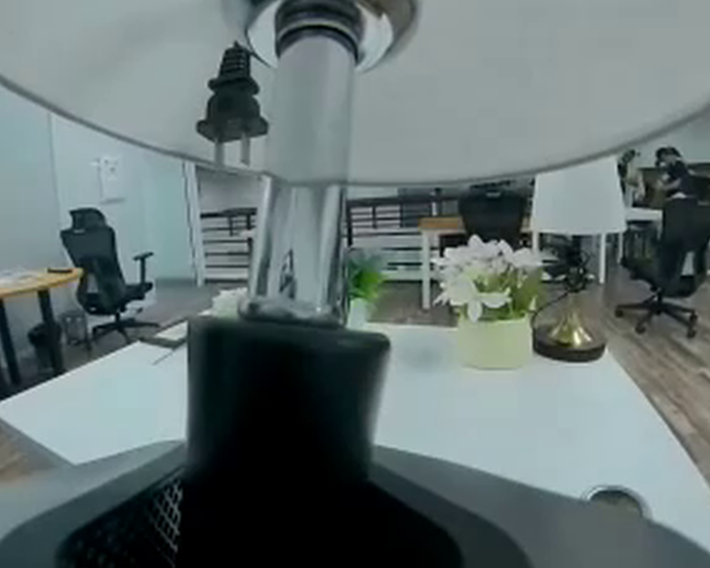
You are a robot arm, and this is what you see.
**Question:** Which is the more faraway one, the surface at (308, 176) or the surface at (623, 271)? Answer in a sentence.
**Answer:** Checking the surface at (308, 176) against the surface at (623, 271), the farther from the camera turns out to be the surface at (623, 271).

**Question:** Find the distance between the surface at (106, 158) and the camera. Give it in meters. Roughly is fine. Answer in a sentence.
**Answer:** The photo places the surface at (106, 158) at a depth of 2.96 meters.

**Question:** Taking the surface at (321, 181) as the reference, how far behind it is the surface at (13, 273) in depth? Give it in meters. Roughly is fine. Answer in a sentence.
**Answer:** The camera's distance to the surface at (13, 273) is greater than its distance to the surface at (321, 181) by 1.61 meters.

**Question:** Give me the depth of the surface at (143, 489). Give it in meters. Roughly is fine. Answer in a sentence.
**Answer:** Looking through the camera, the surface at (143, 489) is about 0.07 meters away.

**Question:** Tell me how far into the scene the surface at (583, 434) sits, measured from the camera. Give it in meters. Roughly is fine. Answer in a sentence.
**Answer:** The camera sees the surface at (583, 434) at a depth of 0.41 meters.

